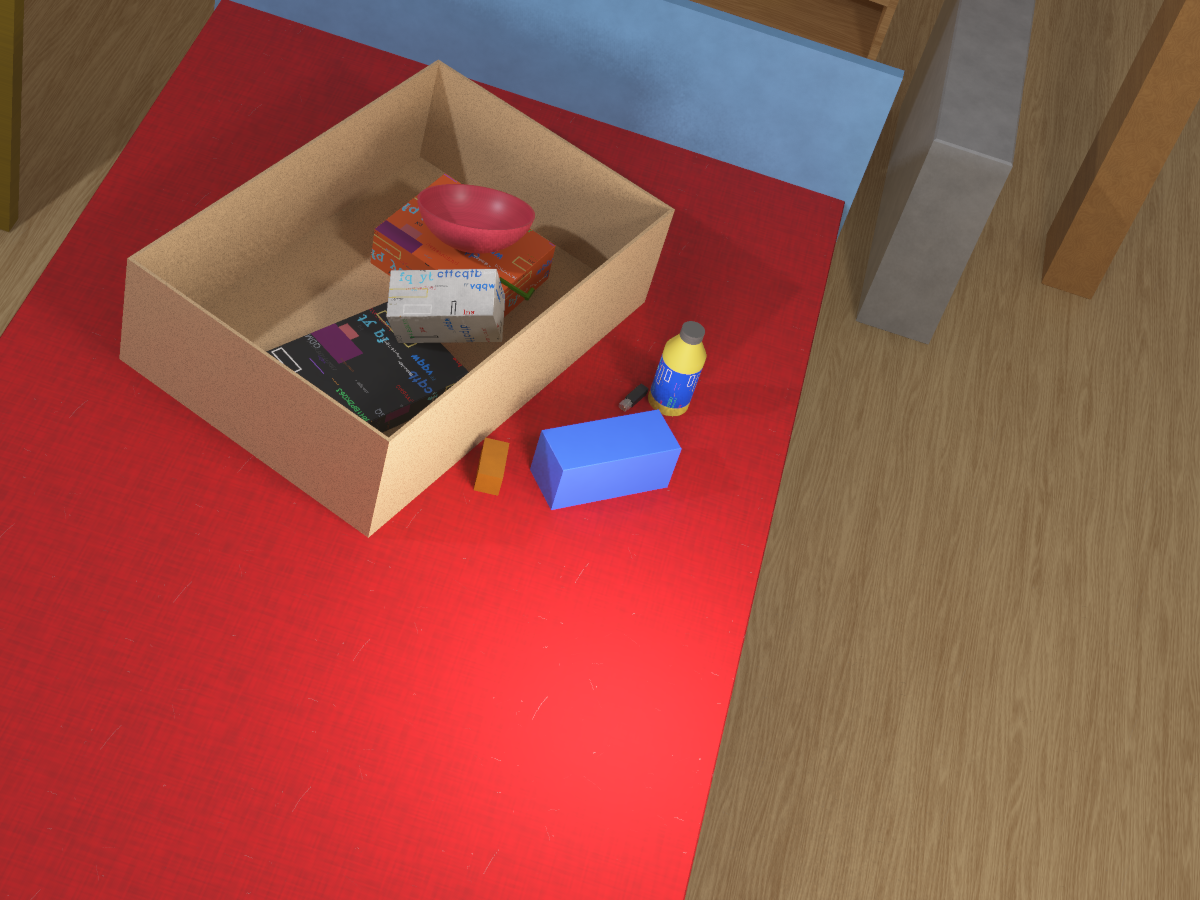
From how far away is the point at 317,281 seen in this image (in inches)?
108.35

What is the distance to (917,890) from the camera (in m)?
3.26

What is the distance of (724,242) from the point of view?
2996 millimetres

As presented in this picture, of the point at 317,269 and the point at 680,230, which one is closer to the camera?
the point at 317,269

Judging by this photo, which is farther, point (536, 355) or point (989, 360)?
point (989, 360)

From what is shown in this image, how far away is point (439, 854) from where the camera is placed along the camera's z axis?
7.257 feet

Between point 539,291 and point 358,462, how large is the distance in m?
0.52

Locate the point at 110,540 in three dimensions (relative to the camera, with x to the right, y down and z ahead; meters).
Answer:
(-0.561, 0.104, 2.395)

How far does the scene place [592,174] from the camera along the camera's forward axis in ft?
9.17

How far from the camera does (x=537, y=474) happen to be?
8.510ft

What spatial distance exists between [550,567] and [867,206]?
6.866 ft

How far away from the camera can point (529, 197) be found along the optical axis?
113.66 inches

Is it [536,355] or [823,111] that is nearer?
[536,355]

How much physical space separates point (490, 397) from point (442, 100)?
53.5 cm

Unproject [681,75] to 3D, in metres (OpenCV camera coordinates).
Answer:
(0.118, -0.544, 3.034)

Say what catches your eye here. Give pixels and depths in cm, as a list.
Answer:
- bottle (678,371): 267.4 cm
- block (491,466): 255.9 cm

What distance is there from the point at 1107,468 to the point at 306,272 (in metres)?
1.87

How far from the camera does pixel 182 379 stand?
8.304ft
